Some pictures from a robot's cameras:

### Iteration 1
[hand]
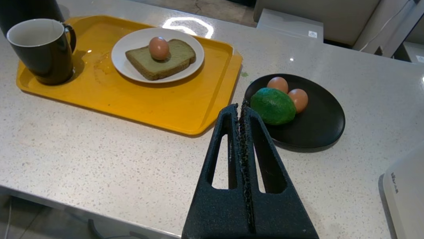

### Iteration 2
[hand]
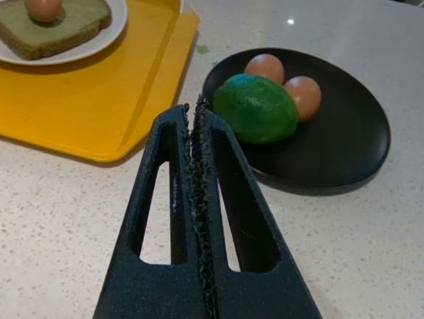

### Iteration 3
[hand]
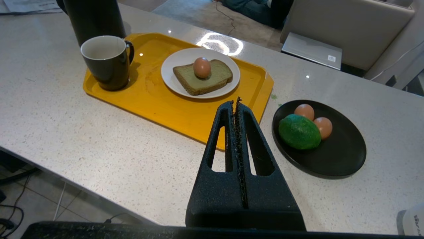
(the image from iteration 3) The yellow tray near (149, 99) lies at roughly 49cm from the camera.
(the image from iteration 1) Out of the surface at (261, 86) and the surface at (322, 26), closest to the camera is the surface at (261, 86).
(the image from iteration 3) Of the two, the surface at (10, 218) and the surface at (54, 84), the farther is the surface at (10, 218).
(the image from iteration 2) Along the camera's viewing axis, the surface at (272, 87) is 46cm out.
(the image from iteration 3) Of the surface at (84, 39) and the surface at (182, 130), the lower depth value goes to the surface at (182, 130).
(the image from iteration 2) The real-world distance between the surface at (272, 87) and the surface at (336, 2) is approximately 32cm.
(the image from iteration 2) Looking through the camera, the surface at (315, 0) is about 70cm away.
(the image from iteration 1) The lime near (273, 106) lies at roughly 44cm from the camera.
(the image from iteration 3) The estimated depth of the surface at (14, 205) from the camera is 107cm.
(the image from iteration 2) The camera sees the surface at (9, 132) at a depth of 44cm.
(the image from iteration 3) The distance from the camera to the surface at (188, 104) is 50cm.
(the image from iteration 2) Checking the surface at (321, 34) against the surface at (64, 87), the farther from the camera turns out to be the surface at (321, 34).
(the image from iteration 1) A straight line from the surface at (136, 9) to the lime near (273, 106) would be 52cm long.
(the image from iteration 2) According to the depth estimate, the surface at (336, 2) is 71cm from the camera.
